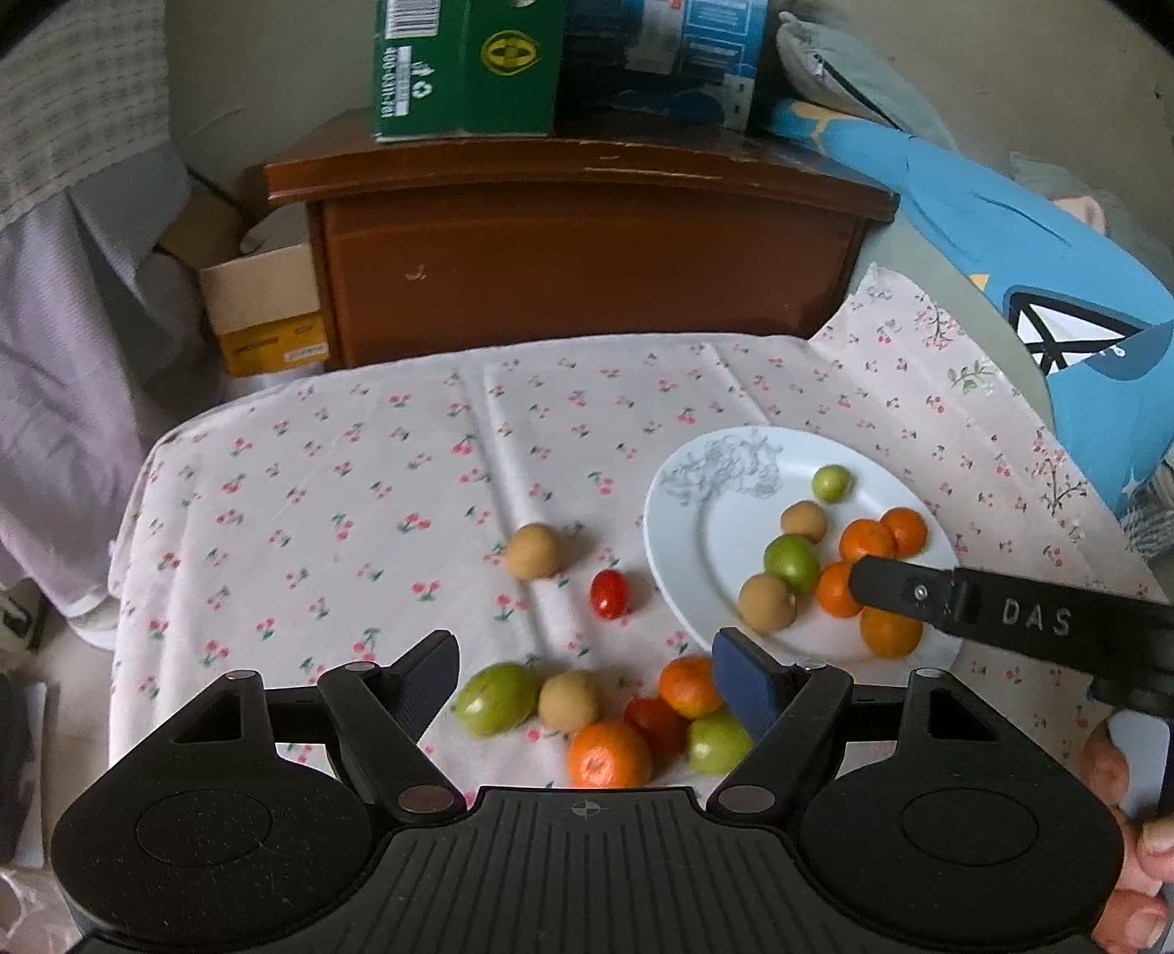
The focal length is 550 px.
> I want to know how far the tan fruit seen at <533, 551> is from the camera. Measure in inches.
Roughly 10.2in.
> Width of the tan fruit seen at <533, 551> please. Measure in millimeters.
28mm wide.
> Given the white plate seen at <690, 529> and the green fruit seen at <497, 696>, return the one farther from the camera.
That would be the white plate.
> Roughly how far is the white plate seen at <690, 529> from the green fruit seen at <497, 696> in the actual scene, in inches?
Around 5.5in, point to point.
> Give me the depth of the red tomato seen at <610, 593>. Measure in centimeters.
About 25.5cm from the camera.
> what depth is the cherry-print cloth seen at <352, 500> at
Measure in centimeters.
About 29.4cm.
